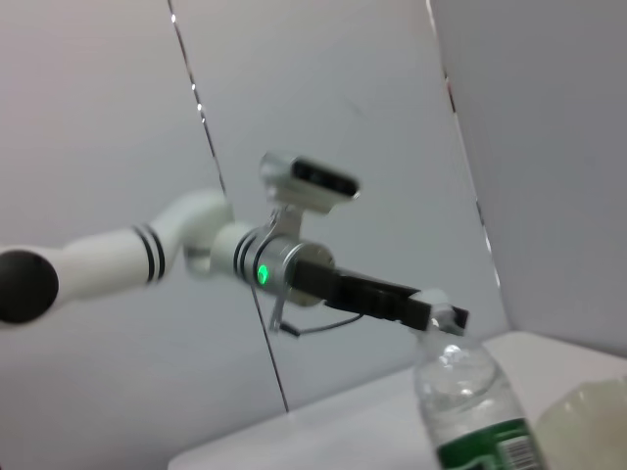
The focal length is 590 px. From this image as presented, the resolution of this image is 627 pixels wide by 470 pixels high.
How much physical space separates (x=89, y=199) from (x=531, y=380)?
656mm

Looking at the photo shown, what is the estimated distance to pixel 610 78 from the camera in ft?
2.171

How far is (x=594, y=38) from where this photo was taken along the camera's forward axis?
66.5cm

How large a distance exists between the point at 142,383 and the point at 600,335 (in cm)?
65.2

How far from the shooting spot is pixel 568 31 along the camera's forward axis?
0.697 m

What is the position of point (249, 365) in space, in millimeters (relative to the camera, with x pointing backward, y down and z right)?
(-927, 202, -110)

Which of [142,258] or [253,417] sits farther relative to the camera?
[253,417]

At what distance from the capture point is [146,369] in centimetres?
88.5

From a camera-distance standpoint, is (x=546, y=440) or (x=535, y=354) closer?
(x=546, y=440)

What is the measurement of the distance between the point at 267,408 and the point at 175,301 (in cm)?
22.5

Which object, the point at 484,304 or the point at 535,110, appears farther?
the point at 484,304

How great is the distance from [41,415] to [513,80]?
80.7 cm

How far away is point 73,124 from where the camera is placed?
83.9cm

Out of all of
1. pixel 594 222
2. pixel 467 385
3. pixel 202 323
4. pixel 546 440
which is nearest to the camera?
pixel 467 385

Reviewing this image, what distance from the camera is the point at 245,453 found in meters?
0.820

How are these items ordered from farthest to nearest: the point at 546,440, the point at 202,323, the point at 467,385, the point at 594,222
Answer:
the point at 202,323, the point at 594,222, the point at 546,440, the point at 467,385

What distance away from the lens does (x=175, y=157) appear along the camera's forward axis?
2.864 ft

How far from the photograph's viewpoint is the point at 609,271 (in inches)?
29.93

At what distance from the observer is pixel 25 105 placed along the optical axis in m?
0.824

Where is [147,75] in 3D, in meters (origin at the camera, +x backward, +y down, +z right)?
(-0.856, -0.231, -0.247)

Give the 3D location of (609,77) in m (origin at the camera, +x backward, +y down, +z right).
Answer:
(-0.663, -0.176, 0.320)

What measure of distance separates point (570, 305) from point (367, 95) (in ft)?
1.422

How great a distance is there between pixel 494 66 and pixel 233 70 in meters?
0.375
